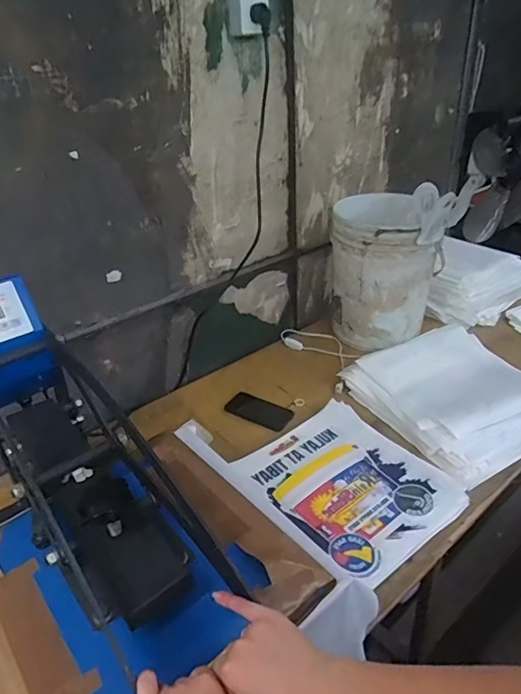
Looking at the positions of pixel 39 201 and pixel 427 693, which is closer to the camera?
pixel 427 693

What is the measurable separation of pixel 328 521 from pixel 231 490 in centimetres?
25.6

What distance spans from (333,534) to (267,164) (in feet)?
2.955

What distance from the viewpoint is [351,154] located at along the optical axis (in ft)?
4.772

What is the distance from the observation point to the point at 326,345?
1.478 metres

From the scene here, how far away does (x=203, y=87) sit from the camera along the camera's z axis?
1058 millimetres

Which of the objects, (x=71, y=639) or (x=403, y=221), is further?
(x=403, y=221)

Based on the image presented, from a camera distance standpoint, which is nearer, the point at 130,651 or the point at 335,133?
the point at 130,651

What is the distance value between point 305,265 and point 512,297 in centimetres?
72.1

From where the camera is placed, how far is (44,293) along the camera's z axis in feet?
3.376

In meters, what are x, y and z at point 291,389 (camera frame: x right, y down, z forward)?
(0.082, 0.112, 1.279)

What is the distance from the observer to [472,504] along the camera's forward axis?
3.054ft

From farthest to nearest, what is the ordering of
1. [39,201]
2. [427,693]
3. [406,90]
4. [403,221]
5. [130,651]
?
[406,90], [403,221], [39,201], [130,651], [427,693]

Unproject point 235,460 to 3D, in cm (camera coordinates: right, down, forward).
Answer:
(-5.6, 25.1, 108.3)

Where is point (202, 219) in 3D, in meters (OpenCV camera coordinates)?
(-0.144, -0.317, 1.208)

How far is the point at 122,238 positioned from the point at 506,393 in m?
0.980

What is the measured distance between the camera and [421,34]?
4.593 ft

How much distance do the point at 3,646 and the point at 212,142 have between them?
40.30 inches

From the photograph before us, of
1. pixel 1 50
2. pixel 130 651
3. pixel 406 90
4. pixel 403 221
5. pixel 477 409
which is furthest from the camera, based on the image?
pixel 406 90

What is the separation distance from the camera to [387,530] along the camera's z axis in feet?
2.906

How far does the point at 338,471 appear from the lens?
39.59 inches

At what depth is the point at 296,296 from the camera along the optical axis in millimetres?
1564

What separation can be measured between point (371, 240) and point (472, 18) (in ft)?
2.638
